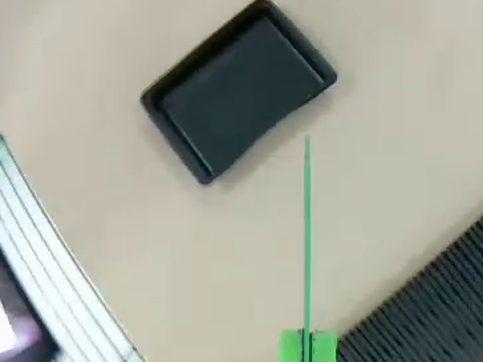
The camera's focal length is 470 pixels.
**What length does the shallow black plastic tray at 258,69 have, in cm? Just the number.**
19.1

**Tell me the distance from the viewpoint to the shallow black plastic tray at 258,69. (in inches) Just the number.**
20.8

